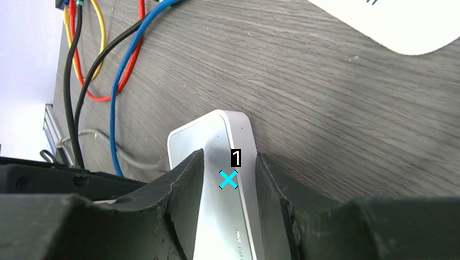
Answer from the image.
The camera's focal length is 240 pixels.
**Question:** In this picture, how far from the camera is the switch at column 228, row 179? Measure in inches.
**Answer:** 5.6 inches

